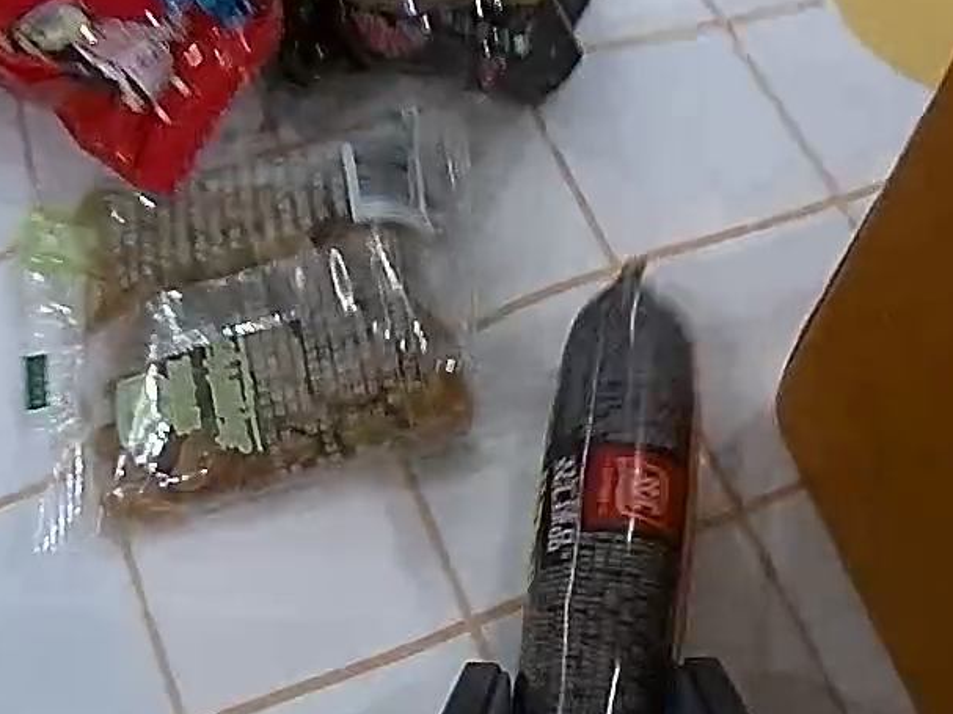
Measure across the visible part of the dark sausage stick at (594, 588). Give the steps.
Physical size ≈ 2.1 cm
Edge pixels: (529, 582), (682, 597)
Apparent size = sqrt((682 - 529)^2 + (597 - 582)^2) = 154 px
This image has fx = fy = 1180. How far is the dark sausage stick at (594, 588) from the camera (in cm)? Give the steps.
Distance = focal length * physical size / apparent size = 1180 * 2.1 / 154 = 16.1 cm
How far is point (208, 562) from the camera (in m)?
0.177
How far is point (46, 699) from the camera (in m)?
0.165
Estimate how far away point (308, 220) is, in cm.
18.3
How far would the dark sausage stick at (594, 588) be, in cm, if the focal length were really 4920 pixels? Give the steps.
Distance = focal length * physical size / apparent size = 4920 * 2.1 / 154 = 67.1 cm
